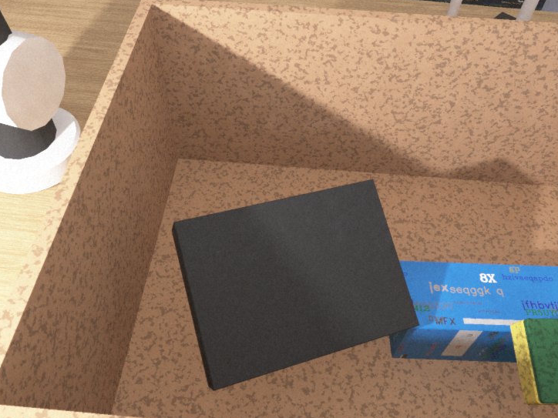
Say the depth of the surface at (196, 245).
406 mm
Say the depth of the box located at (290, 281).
418 mm
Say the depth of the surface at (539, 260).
579 mm
